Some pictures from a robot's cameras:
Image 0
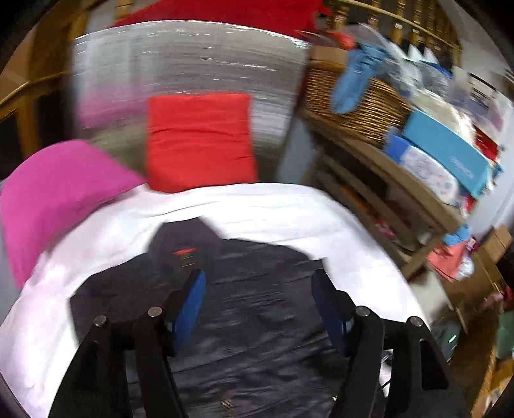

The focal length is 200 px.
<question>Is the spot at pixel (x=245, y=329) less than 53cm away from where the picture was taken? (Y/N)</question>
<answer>Y.</answer>
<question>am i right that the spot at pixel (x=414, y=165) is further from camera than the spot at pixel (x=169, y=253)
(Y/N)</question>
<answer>Y.</answer>
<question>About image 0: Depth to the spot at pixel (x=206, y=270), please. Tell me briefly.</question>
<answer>Somewhere near 36.3cm.</answer>
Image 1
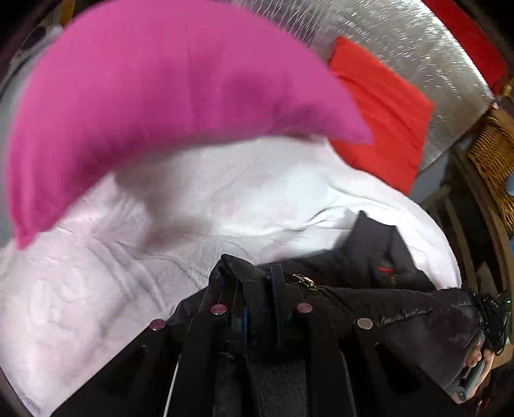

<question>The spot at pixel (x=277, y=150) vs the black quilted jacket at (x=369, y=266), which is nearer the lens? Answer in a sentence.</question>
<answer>It's the spot at pixel (x=277, y=150).</answer>
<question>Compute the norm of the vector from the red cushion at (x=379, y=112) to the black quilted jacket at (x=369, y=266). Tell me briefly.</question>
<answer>Looks like 34.6cm.</answer>
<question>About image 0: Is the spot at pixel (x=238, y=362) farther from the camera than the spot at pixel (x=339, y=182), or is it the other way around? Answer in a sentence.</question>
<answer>The spot at pixel (x=339, y=182) is the more distant one.</answer>
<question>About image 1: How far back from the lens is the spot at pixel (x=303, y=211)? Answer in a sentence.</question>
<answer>I'd say 17.9cm.</answer>
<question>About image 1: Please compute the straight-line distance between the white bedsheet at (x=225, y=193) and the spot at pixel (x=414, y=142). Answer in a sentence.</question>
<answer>That's roughly 50.2cm.</answer>
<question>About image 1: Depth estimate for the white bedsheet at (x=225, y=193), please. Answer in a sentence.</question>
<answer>I'd say 14.7cm.</answer>
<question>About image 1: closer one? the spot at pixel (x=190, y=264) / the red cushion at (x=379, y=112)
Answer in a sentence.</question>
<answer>The spot at pixel (x=190, y=264) is nearer.</answer>
